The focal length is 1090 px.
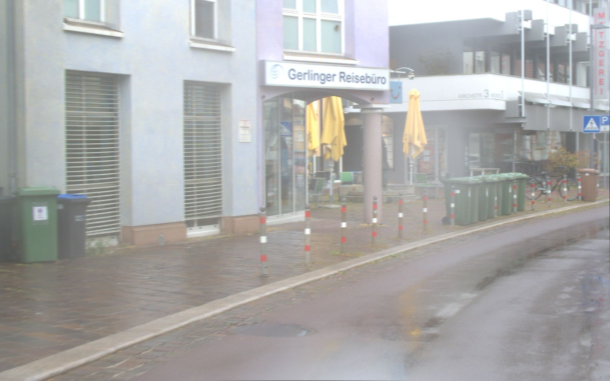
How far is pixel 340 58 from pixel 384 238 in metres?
5.14

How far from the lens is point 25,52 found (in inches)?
616

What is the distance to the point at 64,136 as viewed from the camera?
16.2 meters

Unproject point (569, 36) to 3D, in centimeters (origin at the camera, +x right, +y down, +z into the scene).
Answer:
(1185, -666, 4836)

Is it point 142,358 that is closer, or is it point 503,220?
point 142,358

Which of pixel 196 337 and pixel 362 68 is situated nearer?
pixel 196 337

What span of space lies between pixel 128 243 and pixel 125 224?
362 millimetres

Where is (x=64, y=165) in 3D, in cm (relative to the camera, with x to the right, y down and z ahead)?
(-355, -31, 1619)

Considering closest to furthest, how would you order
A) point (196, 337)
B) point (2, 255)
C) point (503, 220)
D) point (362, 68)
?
point (196, 337) → point (2, 255) → point (362, 68) → point (503, 220)

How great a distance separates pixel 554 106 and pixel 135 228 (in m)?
30.8

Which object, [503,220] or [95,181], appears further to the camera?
[503,220]

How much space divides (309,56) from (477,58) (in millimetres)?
26704

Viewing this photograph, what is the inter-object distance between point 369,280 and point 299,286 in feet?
4.55

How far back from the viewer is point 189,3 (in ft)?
62.0

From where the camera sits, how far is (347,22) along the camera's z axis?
23.3m

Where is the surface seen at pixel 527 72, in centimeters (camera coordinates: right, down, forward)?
(1087, -550, 5271)

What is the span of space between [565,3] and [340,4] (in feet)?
90.6

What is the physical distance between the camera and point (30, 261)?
15265mm

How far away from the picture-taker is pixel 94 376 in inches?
307

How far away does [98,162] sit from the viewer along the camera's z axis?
17.4 m

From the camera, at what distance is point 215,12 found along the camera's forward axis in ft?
69.2

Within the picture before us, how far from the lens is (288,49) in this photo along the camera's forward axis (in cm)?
2177

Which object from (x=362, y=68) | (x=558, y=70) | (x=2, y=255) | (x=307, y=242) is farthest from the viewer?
(x=558, y=70)
